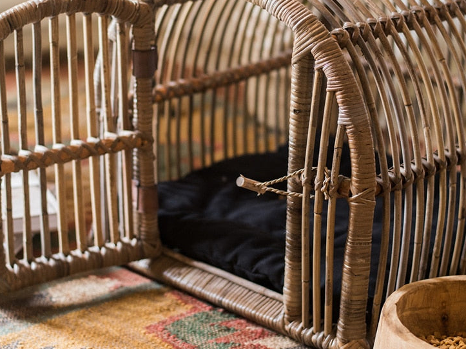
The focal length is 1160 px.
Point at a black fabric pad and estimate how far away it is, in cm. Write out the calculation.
Location: (248, 221)
Edges: (160, 208), (434, 231)
Size in the image = √((434 - 160)² + (231 - 208)²) = 275 px
Real size ≈ 32.6 cm
Depth = focal length · real size / size in the image = 1160 · 32.6 / 275 = 137.5 cm
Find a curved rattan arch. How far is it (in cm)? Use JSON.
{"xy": [298, 134], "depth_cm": 115.4}
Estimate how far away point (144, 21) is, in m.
1.29
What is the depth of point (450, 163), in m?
1.23
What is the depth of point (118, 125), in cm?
133.0
